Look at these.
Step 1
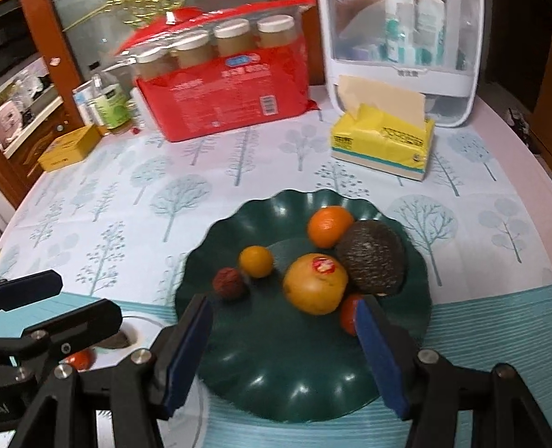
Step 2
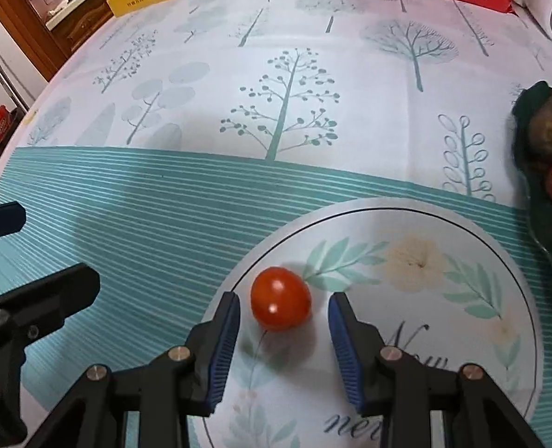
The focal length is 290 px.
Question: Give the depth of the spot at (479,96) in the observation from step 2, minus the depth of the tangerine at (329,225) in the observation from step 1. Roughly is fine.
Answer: -10 centimeters.

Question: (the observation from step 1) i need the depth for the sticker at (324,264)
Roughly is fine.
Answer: 22 centimeters.

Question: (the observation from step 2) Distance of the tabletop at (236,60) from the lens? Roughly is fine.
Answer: 22 centimeters.

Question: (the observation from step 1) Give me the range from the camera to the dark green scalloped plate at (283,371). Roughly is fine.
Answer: 22 centimeters.

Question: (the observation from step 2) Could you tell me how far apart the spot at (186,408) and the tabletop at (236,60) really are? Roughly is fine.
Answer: 26 centimeters.

